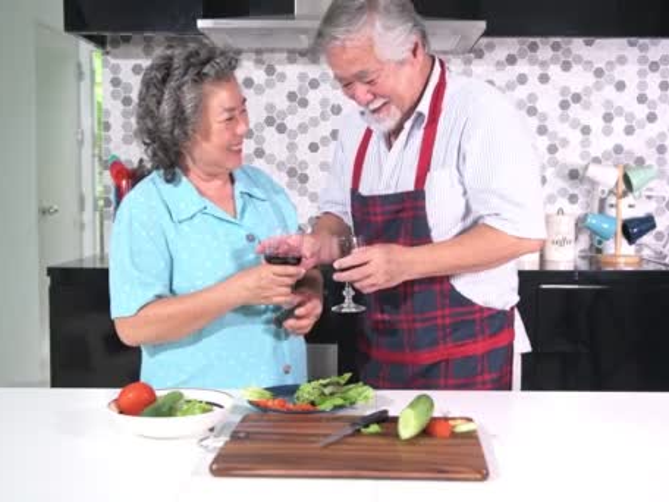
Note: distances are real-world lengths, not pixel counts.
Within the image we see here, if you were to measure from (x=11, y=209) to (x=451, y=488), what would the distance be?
4.83 m

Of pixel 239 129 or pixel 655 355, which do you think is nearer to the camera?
pixel 239 129

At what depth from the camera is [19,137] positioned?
18.7 ft

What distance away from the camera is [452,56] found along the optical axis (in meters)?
4.02

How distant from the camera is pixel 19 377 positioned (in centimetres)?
575

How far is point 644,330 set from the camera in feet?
11.3

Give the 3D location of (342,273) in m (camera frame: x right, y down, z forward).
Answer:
(0.02, 0.05, 2.06)

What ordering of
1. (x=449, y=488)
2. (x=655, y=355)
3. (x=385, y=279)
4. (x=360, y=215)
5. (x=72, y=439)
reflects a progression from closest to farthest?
(x=449, y=488) → (x=72, y=439) → (x=385, y=279) → (x=360, y=215) → (x=655, y=355)

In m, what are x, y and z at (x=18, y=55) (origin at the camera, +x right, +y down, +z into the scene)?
(-2.02, -1.25, 5.71)

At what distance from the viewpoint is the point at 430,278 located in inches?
90.2

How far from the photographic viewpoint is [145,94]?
2129 millimetres

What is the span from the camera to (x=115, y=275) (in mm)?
2049

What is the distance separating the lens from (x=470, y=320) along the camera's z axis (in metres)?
2.29

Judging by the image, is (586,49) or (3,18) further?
(3,18)

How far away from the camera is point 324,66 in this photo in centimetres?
409

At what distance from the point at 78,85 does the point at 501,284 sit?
5.15m

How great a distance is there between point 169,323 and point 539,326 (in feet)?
6.21

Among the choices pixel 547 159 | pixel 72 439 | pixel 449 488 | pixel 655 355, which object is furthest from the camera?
pixel 547 159

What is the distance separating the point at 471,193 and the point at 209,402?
0.89 metres

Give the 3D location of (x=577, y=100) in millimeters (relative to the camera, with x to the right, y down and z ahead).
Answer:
(1127, -698, 4047)

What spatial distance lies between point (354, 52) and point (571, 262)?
1.93 meters

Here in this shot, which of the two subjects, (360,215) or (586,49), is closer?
(360,215)

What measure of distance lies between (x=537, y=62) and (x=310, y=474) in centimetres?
306
